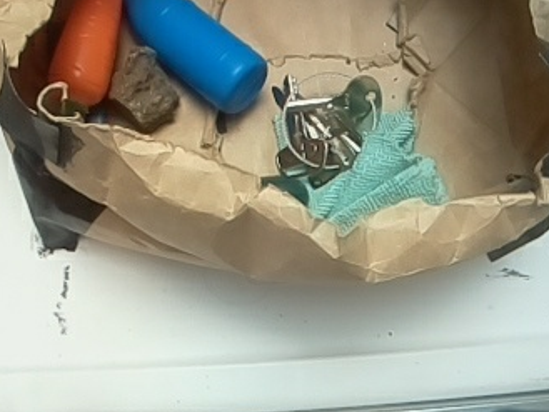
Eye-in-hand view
the cloth seen at (382, 175) vs pixel (361, 272) farther - The cloth seen at (382, 175)
depth at the white lid seen at (281, 344) - 284 millimeters
pixel (334, 64) depth from viewpoint - 316 millimeters
pixel (292, 157) z-depth - 301 millimeters
estimated 3D distance, the cloth seen at (382, 175) to pixel (334, 64) - 77 millimeters
d(pixel (469, 364), the white lid seen at (281, 344)) - 100 millimeters
pixel (402, 207) or pixel (35, 227) farther away - Pixel (35, 227)
pixel (402, 207) to pixel (292, 157) dist - 113 millimeters
